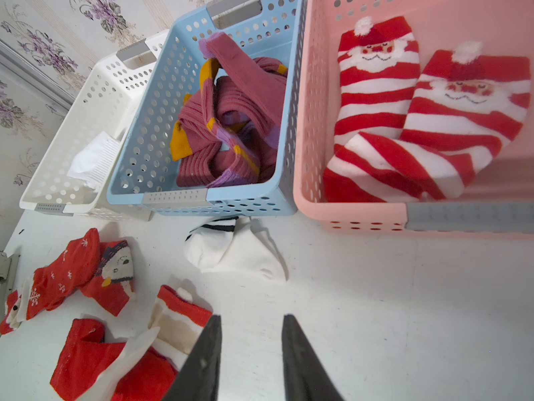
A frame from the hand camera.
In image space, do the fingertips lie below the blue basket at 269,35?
yes
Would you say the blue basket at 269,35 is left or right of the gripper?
right
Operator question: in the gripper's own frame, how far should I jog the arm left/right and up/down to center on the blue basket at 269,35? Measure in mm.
right 30 and up 144
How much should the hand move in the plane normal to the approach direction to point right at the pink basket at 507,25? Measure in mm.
right 254 and up 132
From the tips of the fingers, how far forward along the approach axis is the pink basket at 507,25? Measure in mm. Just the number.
209
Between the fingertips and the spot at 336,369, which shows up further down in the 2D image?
the spot at 336,369
